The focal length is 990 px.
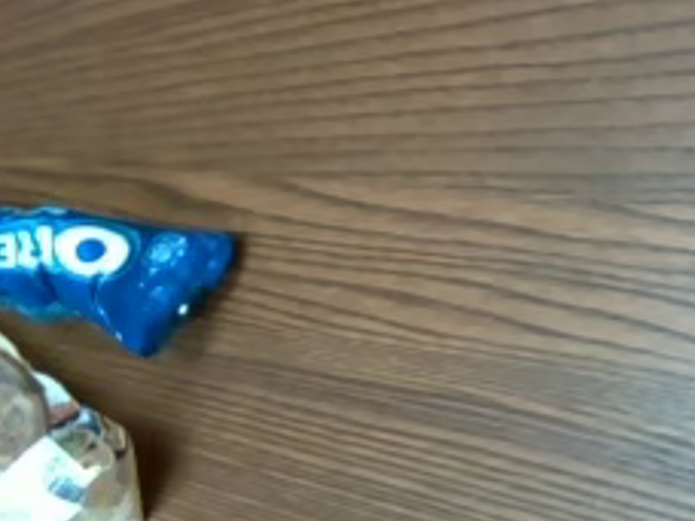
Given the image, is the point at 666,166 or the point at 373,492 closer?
the point at 666,166

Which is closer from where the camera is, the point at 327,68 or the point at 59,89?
the point at 327,68

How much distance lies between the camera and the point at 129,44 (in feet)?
1.49

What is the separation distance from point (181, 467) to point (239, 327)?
0.213 feet

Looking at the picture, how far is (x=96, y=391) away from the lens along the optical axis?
1.444 feet

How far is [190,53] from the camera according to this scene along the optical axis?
0.43 meters

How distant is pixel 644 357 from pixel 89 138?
271mm

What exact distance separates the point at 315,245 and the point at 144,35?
0.14 m

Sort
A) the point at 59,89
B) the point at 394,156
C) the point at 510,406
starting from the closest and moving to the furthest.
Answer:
1. the point at 510,406
2. the point at 394,156
3. the point at 59,89

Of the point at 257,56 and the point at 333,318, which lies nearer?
the point at 333,318

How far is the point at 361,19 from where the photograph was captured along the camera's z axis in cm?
39.2

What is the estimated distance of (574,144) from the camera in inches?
13.37

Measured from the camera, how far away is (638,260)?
323 millimetres

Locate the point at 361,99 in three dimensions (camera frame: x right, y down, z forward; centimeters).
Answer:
(0.6, -6.1, 38.7)

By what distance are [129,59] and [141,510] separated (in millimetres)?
198

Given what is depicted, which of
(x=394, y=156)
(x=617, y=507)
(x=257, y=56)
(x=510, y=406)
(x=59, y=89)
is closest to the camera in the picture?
(x=617, y=507)

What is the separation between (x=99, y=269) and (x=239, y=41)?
0.11m

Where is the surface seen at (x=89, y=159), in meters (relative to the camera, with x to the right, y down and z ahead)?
(-0.116, -0.045, 0.458)

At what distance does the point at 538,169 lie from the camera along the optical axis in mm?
346

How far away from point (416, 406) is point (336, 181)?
0.307 ft

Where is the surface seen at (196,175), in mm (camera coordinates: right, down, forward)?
(-63, -35, 424)

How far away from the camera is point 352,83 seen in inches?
15.34

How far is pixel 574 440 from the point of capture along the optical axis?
1.070 ft
